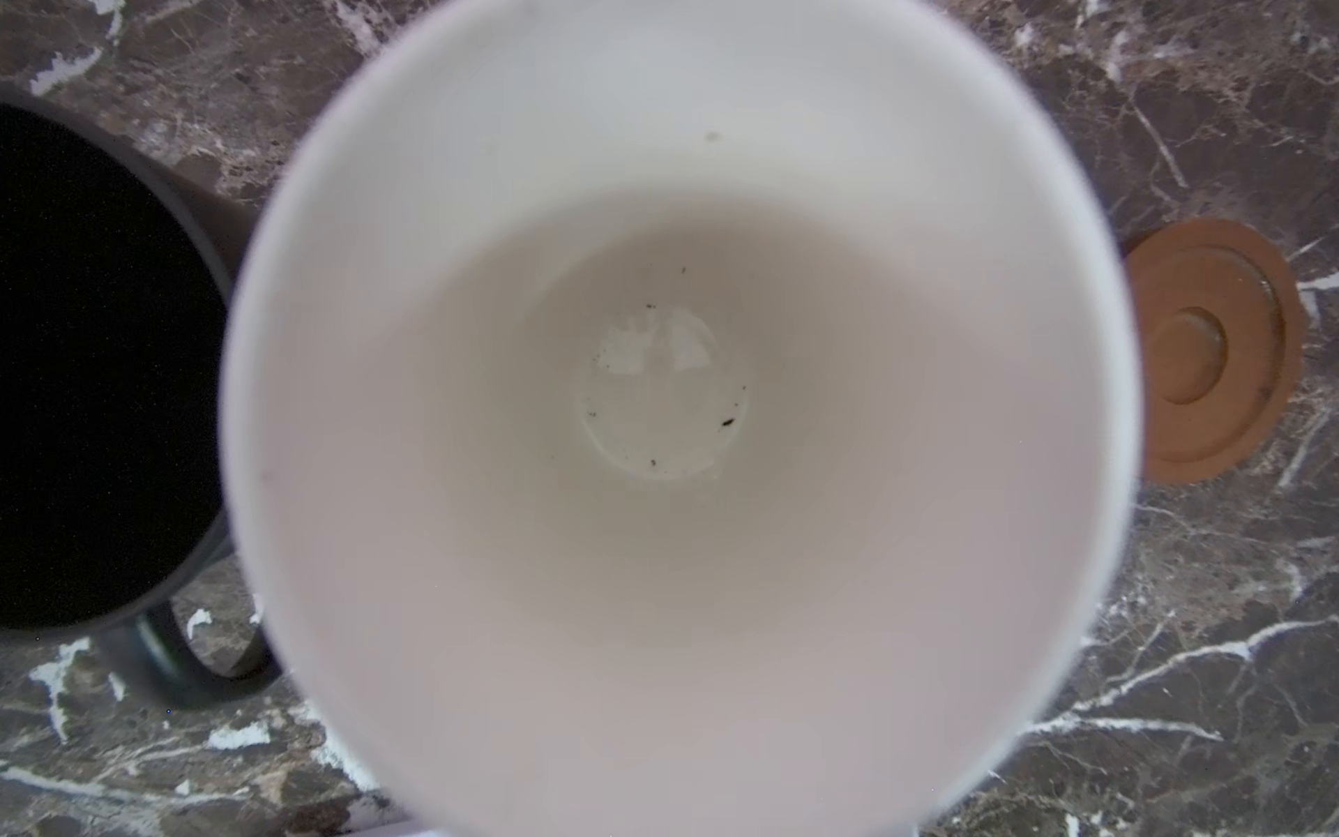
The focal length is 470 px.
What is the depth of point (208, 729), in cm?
19.6
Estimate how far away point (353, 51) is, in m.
0.17
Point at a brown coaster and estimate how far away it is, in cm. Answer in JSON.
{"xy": [1197, 274], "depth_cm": 20.5}
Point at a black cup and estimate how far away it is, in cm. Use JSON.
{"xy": [118, 277], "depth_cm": 12.4}
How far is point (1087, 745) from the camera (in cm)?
23.8
